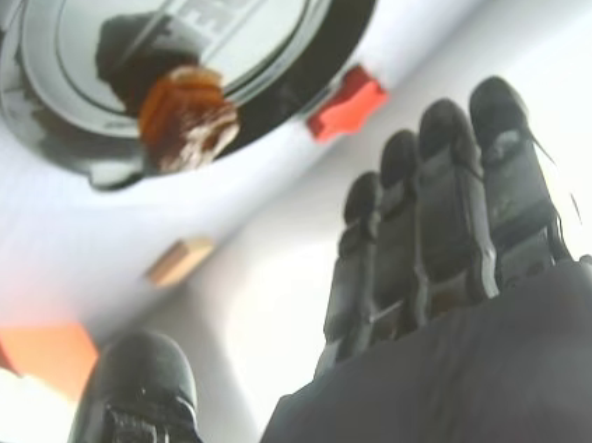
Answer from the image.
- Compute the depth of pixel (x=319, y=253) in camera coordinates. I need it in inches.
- 16.6 in
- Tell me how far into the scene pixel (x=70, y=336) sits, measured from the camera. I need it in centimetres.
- 41.8 cm
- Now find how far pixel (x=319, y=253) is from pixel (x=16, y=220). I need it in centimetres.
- 23.4 cm
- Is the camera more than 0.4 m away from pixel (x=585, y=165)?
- No
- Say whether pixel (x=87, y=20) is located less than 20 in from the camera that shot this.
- Yes
